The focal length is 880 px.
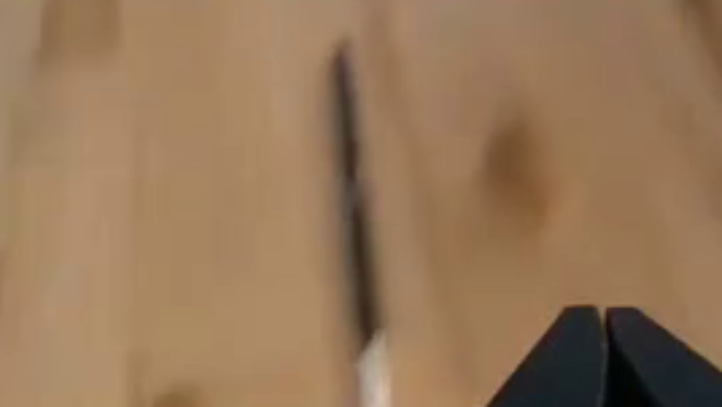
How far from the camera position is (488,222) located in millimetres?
243

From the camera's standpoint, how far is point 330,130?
0.899ft

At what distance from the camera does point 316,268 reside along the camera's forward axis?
9.91 inches

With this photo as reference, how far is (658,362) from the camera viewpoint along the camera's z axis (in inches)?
3.28

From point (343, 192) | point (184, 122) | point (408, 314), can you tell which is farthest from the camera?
point (184, 122)

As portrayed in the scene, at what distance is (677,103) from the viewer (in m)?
0.24

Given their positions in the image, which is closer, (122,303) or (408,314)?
(408,314)

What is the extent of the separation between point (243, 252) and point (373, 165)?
0.04 m

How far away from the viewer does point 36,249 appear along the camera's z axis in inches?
11.09

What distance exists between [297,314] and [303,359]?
0.01 meters

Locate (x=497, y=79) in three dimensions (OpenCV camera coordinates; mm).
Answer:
(42, -38, 266)

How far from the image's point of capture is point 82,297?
10.58 inches

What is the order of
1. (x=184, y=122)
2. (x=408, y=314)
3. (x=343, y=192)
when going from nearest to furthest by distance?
(x=408, y=314) → (x=343, y=192) → (x=184, y=122)

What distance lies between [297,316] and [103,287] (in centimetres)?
6.0

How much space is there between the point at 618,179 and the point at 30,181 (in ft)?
0.60

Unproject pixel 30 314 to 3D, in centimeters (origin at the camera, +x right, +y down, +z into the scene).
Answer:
(-9.1, 3.1, 27.1)

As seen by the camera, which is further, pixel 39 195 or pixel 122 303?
pixel 39 195

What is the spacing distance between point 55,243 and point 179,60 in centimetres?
7.1

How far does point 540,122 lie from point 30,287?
155 millimetres

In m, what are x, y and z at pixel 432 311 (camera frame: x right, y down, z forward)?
(0.020, 0.029, 0.235)

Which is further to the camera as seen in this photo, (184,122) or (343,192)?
(184,122)

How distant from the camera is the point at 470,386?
8.71 inches

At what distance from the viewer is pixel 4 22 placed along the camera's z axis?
0.34 meters
